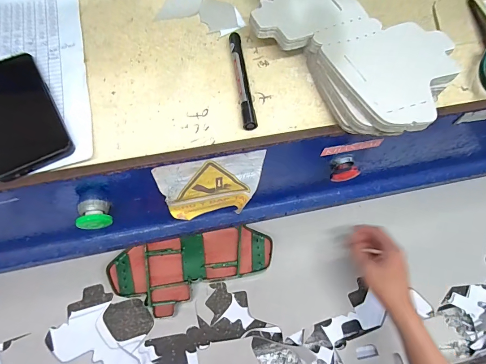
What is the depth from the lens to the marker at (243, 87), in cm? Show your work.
Edge pixels: (234, 31), (251, 130)
Real size across the view ≈ 12.2 cm
Size in pixels = √((251 − 234)² + (130 − 31)²) = 100 px
Focal length ≈ 310 px
Depth = focal length × real size ÷ size in pixels = 310 × 12.2 ÷ 100 = 37.8 cm
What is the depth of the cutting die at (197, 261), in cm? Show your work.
Edge pixels: (110, 283), (272, 250)
Real size across the view ≈ 31.1 cm
Size in pixels = √((272 − 110)² + (283 − 250)²) = 165 px
Depth = focal length × real size ÷ size in pixels = 310 × 31.1 ÷ 165 = 58.4 cm
